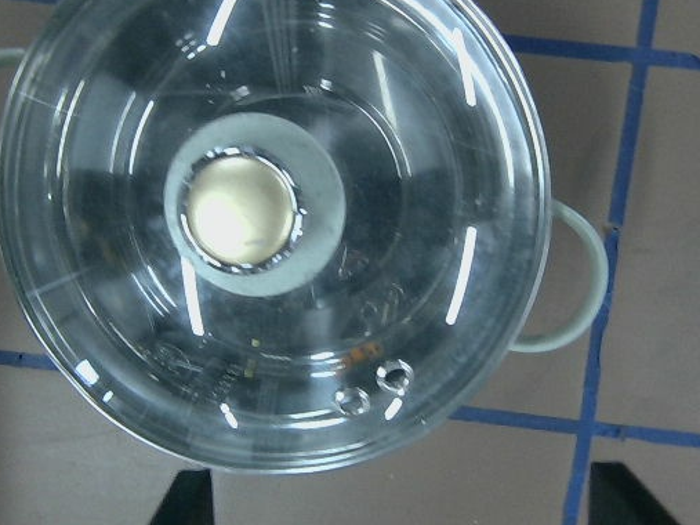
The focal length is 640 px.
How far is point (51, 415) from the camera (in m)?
0.43
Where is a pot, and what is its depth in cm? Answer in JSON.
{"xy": [268, 183], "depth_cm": 21.8}
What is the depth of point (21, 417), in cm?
43.6
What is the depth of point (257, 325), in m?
0.34
